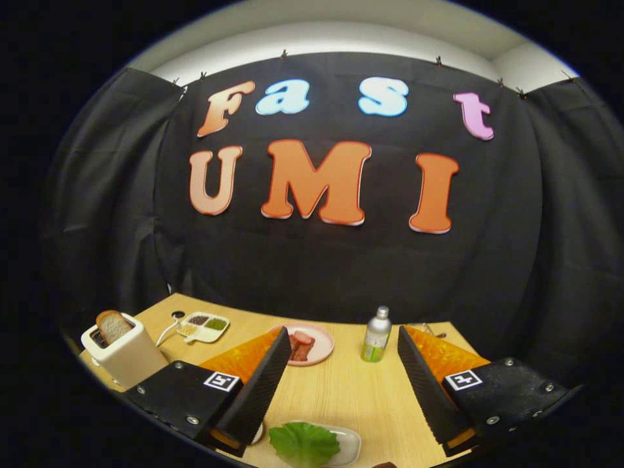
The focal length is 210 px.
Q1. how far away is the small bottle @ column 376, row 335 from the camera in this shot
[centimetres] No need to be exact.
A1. 42 centimetres

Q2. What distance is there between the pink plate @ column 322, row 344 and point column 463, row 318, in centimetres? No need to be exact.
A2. 58 centimetres

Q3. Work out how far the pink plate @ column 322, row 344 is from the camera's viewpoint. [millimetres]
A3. 504 millimetres

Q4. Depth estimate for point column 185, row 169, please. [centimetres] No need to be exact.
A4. 84 centimetres

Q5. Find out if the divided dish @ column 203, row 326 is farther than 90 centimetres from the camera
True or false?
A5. false

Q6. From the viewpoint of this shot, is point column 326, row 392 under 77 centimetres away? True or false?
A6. true

